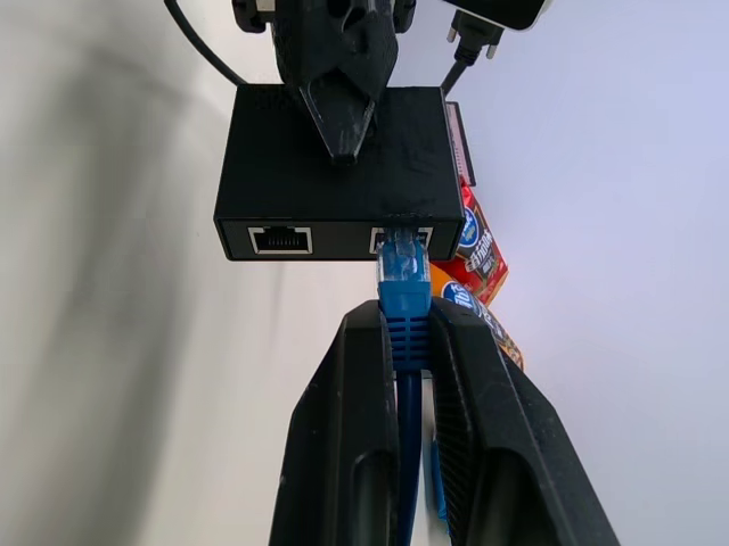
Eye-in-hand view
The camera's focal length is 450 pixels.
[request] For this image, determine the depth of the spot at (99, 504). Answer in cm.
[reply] approximately 14.0 cm
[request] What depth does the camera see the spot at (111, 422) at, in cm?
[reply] approximately 15.2 cm
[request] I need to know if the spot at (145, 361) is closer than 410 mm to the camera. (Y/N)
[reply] Y
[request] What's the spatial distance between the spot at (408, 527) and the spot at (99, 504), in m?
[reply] approximately 0.108 m
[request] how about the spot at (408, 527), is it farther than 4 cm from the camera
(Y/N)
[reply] Y
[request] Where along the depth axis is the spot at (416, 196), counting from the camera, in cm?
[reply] approximately 10.7 cm
